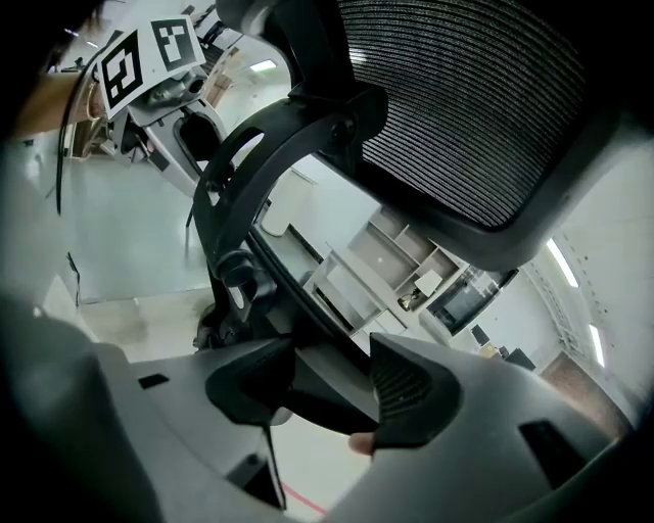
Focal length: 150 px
Along the camera's viewing axis, the spot at pixel (313,212) is 1.8 m out.
The distance between the camera and the spot at pixel (293,180) comes out to 1.5 m.
The spot at pixel (296,198) and the spot at pixel (409,282) sit about 1.4 m from each other.
The spot at pixel (446,280) appears at a camera distance of 1.1 m.
Taking depth into account, the spot at pixel (327,206) and the spot at pixel (293,180) are 0.5 m apart.
In this image, the depth of the spot at pixel (327,206) is roughly 1.7 m.
The spot at pixel (409,282) appears at a camera distance of 1.3 m.
